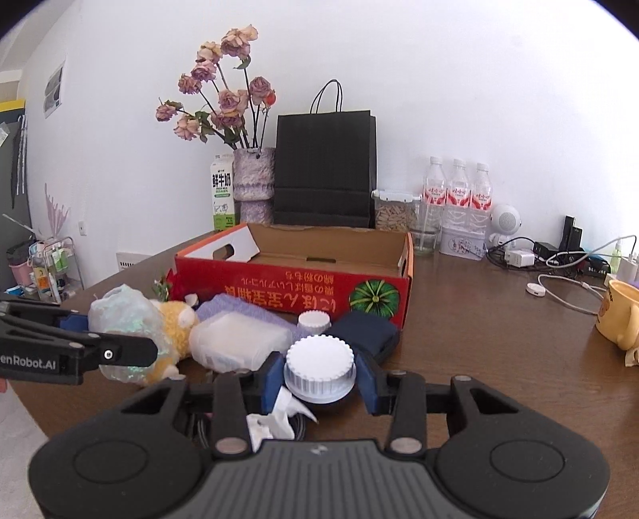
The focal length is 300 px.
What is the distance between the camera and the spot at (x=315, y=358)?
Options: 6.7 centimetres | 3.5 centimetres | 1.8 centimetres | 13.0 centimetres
13.0 centimetres
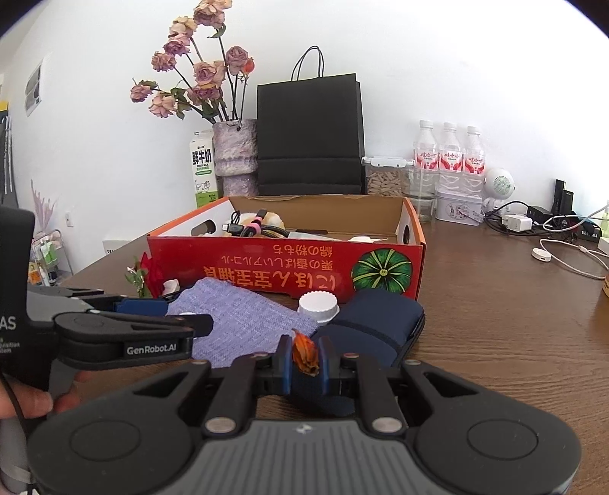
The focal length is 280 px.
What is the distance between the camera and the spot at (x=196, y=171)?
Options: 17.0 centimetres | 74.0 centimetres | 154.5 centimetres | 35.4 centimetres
74.0 centimetres
